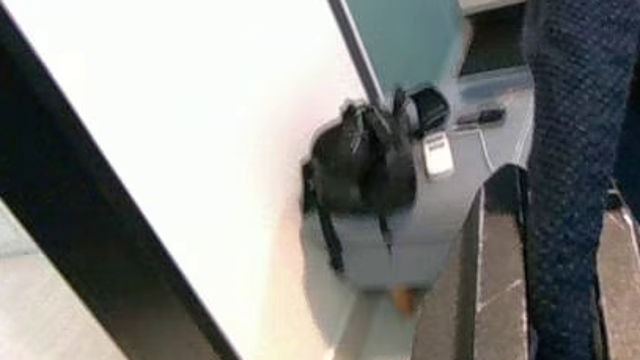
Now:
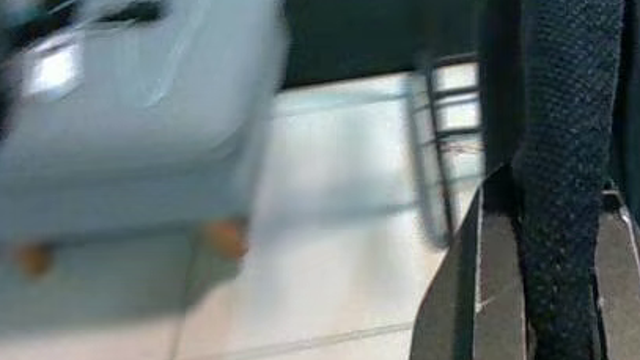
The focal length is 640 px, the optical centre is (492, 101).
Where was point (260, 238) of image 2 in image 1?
hidden
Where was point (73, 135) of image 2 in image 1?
[455, 205]
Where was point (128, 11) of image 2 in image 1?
[483, 117]
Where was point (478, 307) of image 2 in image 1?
on the gripper
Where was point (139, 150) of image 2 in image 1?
hidden
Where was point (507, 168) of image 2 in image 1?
on the gripper
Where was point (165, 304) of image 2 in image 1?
hidden
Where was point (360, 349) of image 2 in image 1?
out of view
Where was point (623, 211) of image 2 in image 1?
on the gripper
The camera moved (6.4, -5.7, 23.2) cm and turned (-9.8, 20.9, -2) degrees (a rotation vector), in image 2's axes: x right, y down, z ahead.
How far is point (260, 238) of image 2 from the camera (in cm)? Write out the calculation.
Match in image 1: hidden, so can't triangulate
Depth ≈ 103.6 cm
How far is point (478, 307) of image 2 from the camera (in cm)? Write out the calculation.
Match in image 1: it moves with the camera, so can't triangulate
Depth ≈ 6.8 cm
